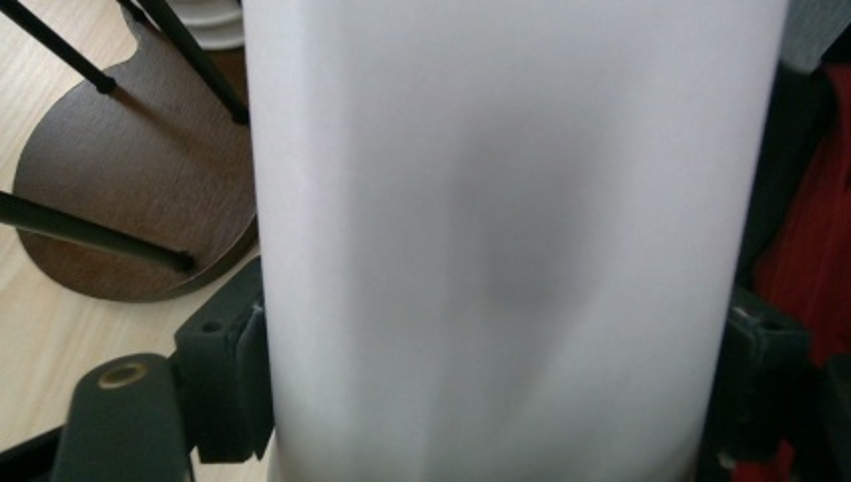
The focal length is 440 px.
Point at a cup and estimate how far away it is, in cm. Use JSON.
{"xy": [502, 242], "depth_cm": 5.0}
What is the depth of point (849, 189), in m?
0.206
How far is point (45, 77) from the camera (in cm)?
20.2
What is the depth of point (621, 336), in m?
0.053
